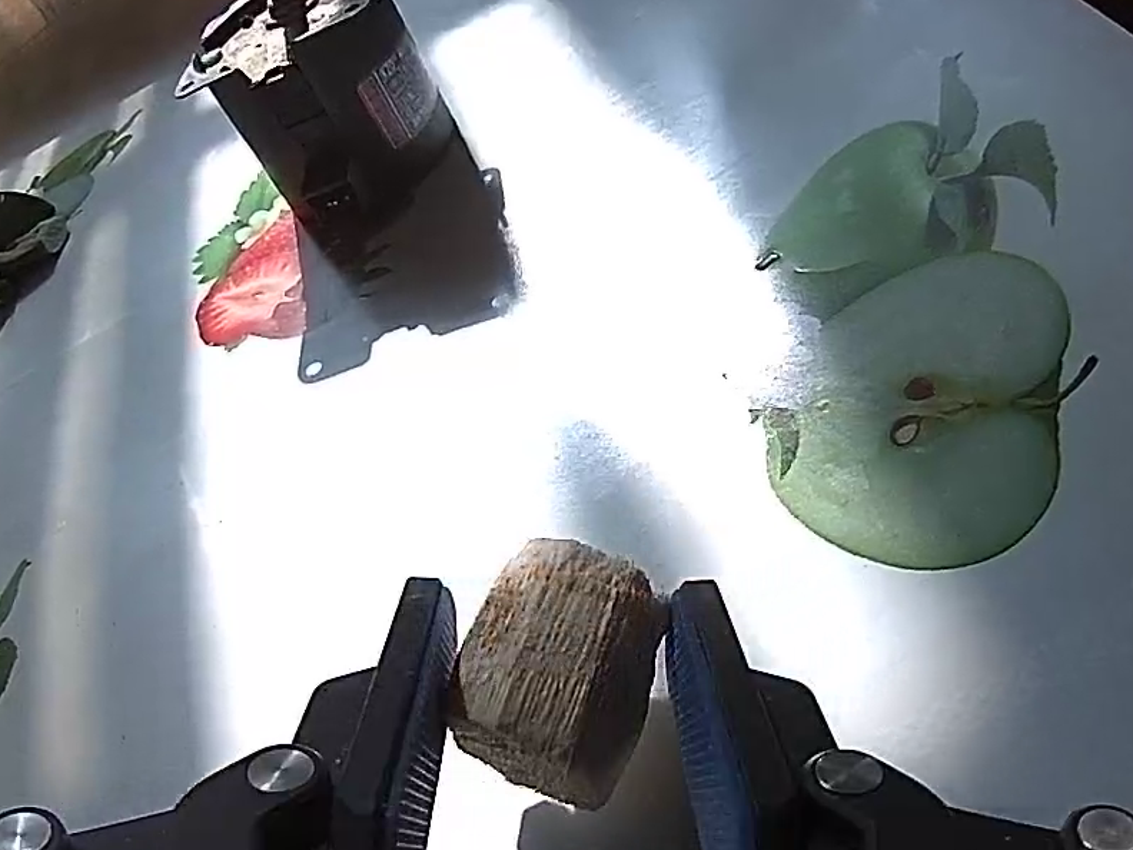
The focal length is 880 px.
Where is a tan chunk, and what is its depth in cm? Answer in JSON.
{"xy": [552, 674], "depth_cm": 10.0}
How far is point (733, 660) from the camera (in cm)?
9.7
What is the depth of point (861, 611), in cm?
12.7
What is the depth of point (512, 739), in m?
0.099
